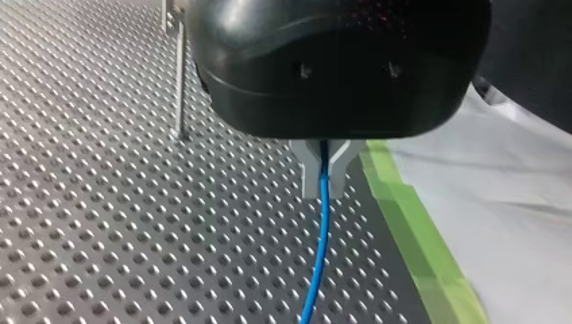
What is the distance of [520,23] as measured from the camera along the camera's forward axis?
0.68 meters

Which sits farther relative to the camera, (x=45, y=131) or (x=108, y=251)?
(x=45, y=131)

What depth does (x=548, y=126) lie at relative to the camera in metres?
0.67

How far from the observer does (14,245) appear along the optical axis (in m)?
0.29

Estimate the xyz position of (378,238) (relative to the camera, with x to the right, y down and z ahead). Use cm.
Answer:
(7.9, 5.7, 37.0)

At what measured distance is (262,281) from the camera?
12.12 inches

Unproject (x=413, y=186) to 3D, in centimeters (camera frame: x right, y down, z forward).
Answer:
(13.4, 1.3, 44.7)

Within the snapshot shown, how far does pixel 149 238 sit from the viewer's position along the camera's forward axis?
0.32 metres

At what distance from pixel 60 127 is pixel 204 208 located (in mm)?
171

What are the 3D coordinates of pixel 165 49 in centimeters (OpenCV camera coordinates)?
(-17.5, -17.5, 57.3)

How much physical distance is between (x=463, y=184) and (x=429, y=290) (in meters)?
0.18

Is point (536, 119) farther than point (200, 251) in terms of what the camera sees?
Yes

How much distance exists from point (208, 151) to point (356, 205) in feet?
0.52

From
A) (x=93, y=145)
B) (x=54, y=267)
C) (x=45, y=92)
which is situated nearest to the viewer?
(x=54, y=267)

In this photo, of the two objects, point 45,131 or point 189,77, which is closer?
point 45,131

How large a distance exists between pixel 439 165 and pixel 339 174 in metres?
0.38

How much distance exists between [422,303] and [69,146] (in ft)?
1.10

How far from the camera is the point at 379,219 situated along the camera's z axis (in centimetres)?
39.1

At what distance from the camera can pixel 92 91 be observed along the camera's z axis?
1.482ft

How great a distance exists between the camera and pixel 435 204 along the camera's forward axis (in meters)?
0.43

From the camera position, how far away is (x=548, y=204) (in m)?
0.48

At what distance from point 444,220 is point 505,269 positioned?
6.9 centimetres

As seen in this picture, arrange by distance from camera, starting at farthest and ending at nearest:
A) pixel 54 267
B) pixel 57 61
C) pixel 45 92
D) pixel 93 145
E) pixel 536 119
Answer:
1. pixel 536 119
2. pixel 57 61
3. pixel 45 92
4. pixel 93 145
5. pixel 54 267
